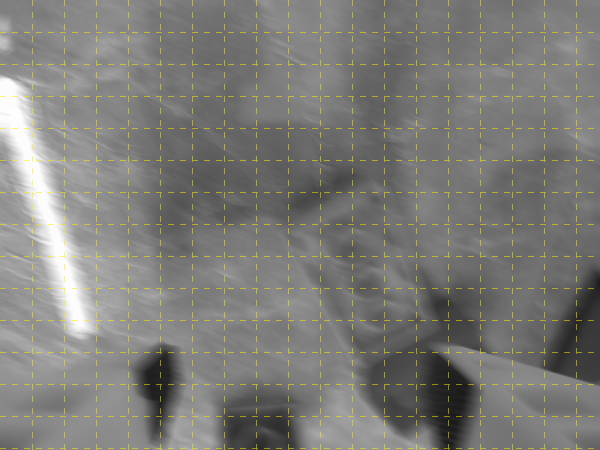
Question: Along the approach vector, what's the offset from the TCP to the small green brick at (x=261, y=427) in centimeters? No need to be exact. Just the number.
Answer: 3

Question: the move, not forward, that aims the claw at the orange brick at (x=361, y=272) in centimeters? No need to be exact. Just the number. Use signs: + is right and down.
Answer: (2, -1)

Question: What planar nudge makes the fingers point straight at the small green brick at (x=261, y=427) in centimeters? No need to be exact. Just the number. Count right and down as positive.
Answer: (-2, 7)

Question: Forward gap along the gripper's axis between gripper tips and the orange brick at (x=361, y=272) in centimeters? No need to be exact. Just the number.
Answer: 3

